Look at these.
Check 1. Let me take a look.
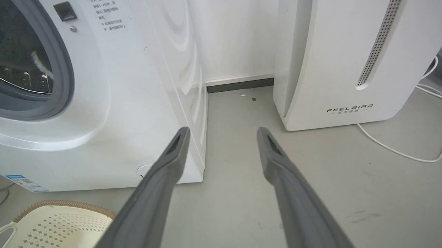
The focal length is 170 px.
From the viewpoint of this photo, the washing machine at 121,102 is 0.302 m away.
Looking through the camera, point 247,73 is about 0.836 m away.
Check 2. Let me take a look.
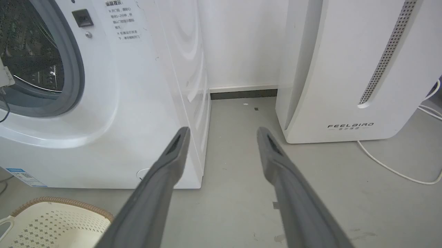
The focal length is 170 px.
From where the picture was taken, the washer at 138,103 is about 0.305 m away.
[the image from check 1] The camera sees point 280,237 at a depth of 0.402 m.
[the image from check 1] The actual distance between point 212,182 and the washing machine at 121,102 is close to 0.356 m.
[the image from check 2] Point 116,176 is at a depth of 0.479 m.
